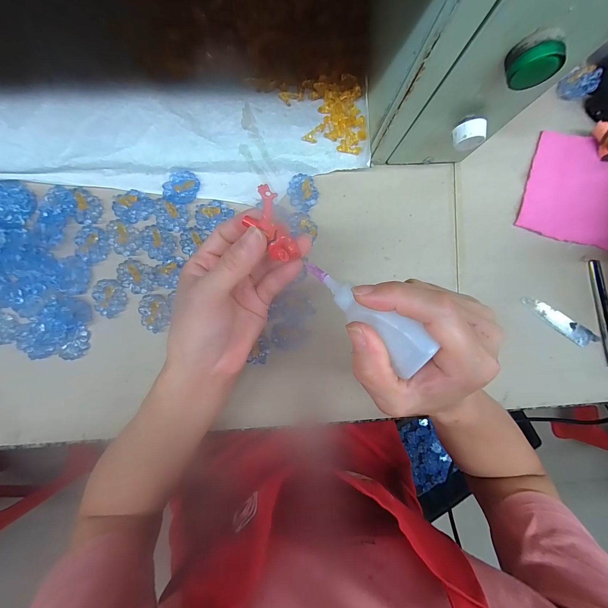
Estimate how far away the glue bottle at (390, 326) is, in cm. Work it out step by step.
Edge pixels: (307, 262), (412, 377)
True span ≈ 9.1 cm
Apparent span = √((412 − 307)² + (377 − 262)²) = 156 px
Focal length ≈ 280 px
Depth = focal length × true span / apparent span = 280 × 9.1 / 156 = 16.3 cm
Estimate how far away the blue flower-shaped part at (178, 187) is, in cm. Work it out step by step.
Edge pixels: (162, 187), (199, 187)
True span ≈ 3.8 cm
Apparent span = 199 − 162 = 37 px
Depth = focal length × true span / apparent span = 280 × 3.8 / 37 = 28.8 cm
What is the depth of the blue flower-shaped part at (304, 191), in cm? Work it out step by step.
Edge pixels: (303, 174), (303, 212)
True span ≈ 4.1 cm
Apparent span = 212 − 174 = 38 px
Depth = focal length × true span / apparent span = 280 × 4.1 / 38 = 30.2 cm
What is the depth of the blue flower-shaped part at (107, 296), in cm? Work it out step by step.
Edge pixels: (109, 279), (109, 318)
True span ≈ 3.9 cm
Apparent span = 318 − 279 = 39 px
Depth = focal length × true span / apparent span = 280 × 3.9 / 39 = 28.0 cm
